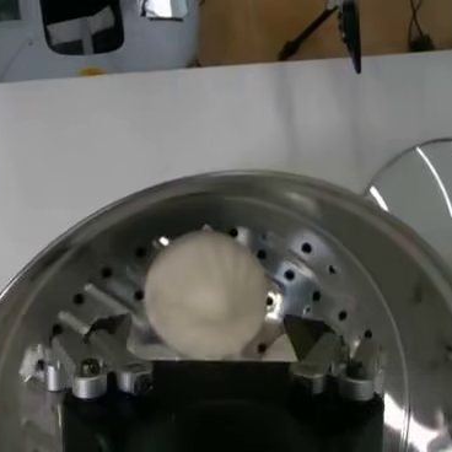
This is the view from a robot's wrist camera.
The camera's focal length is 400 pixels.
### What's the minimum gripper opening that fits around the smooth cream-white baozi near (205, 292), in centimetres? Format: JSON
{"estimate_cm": 7.4}

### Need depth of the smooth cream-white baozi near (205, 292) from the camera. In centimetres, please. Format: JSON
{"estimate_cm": 22.0}

